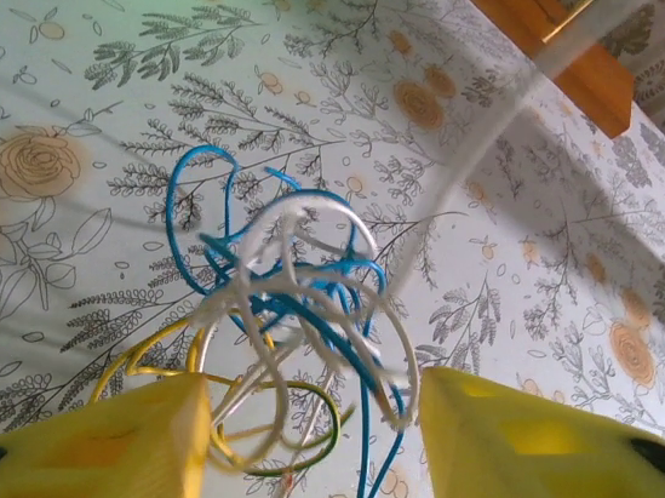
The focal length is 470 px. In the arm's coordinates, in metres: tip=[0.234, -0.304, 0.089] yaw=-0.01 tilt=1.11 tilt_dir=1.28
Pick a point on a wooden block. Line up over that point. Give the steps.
Wooden block: at (515, 1)
Spot straight below the gripper: (203, 446)
Offset right in the image ≈ 0.240 m
Offset up in the image ≈ 0.377 m
Image right, in the arm's axes = (cos(yaw), sin(yaw)) = (cos(-0.01), sin(-0.01)) = (1.000, -0.010)
Image up, in the arm's axes = (-sin(yaw), cos(yaw)) = (0.010, 1.000)
Move = offset right × image right + offset up × image up = 0.240 × (1.000, -0.010) + 0.377 × (0.010, 1.000) = (0.244, 0.375) m
New position = tip + move = (0.234, -0.304) + (0.244, 0.375) = (0.478, 0.071) m
Length of the move = √(0.244² + 0.375²) = 0.447 m
Lined up to begin with (within 0.02 m)? 0.447 ≥ 0.02, so no
